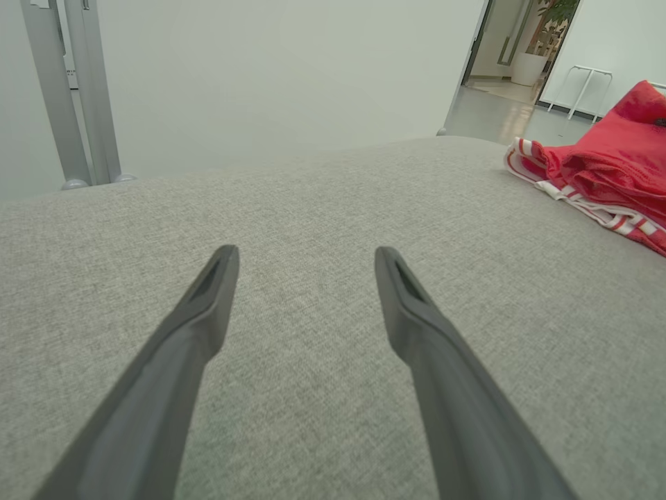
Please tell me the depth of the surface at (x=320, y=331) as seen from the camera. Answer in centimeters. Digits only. 14.2
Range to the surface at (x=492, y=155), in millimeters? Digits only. 449
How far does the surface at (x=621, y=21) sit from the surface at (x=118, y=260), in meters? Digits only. 3.883
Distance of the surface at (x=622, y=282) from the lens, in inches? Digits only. 9.0
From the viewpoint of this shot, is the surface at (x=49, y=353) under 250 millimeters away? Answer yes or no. Yes
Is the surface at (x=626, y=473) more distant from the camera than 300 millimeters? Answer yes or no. No
